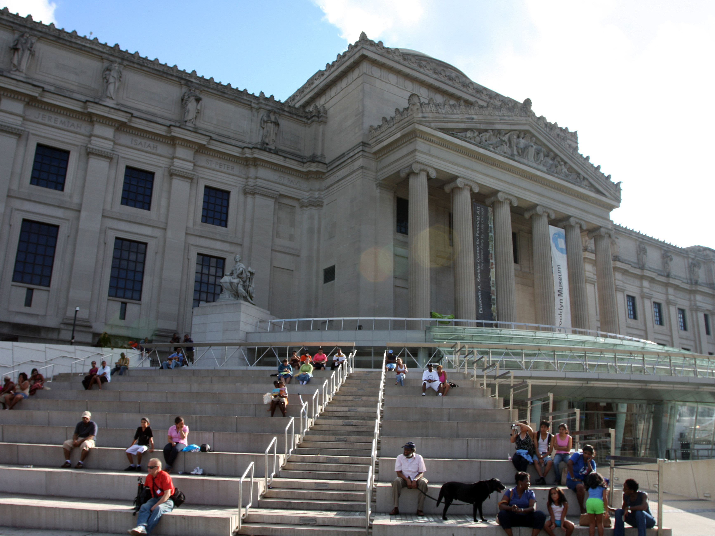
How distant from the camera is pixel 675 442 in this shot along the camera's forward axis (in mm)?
25974

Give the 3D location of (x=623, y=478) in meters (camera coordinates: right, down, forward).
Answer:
(7.06, 5.61, 17.00)

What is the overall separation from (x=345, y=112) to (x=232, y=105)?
285 inches

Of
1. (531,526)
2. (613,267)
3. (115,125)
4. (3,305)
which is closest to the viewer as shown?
(531,526)

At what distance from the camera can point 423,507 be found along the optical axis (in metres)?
10.9

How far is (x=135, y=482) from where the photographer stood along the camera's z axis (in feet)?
37.4

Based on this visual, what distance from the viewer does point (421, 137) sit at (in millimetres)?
34887

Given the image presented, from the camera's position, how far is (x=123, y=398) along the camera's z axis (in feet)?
57.4

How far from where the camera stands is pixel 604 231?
42798 millimetres

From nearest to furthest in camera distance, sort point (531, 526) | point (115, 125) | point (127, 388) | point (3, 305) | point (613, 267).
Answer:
point (531, 526), point (127, 388), point (3, 305), point (115, 125), point (613, 267)

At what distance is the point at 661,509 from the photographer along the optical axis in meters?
10.3

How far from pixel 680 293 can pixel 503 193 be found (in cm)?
3901

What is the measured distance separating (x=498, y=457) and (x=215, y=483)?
577cm

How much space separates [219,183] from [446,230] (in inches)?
570

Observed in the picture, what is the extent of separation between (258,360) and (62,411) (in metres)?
10.6

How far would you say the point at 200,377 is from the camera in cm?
1941

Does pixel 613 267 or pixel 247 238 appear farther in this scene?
pixel 613 267

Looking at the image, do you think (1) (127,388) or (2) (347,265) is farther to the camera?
(2) (347,265)

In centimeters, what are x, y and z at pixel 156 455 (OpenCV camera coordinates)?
(-400, 373, 1251)

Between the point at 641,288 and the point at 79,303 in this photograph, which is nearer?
the point at 79,303

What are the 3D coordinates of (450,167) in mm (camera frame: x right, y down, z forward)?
(5274, -5679, 35984)

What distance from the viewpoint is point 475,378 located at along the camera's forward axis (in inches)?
765

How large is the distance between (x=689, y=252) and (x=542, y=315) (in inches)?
1615
